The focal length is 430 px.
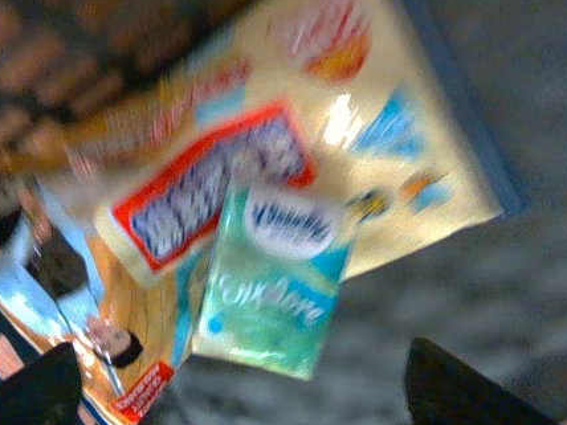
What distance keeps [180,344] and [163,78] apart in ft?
0.38

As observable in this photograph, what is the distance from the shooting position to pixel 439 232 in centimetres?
19.4

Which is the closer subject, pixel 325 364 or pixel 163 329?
pixel 163 329

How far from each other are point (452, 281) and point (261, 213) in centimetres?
10.6

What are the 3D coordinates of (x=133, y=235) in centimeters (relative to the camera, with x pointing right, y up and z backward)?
(-5.6, -0.8, -15.6)

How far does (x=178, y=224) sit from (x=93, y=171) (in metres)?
0.04

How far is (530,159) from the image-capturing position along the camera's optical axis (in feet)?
0.67

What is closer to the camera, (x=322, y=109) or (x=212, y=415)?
(x=322, y=109)

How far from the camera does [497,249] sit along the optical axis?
0.21 meters

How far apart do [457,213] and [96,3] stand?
0.16m

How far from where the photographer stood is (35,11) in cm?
11.9

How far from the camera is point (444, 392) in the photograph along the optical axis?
0.08m

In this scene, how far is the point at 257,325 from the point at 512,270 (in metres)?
0.12

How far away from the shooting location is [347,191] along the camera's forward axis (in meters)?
0.19

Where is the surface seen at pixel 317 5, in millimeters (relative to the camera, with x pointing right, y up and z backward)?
(13, 81, -169)

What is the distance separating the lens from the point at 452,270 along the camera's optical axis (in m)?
0.21

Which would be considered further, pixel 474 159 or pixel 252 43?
pixel 474 159

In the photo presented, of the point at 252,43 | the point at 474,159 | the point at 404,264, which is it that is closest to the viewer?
the point at 252,43

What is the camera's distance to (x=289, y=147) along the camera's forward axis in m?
0.18

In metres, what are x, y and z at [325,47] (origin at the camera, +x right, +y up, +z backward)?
(0.016, 0.063, -0.165)

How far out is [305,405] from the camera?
224 mm

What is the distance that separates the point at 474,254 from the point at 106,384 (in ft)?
0.57

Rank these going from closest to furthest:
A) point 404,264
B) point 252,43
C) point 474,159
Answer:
point 252,43
point 474,159
point 404,264
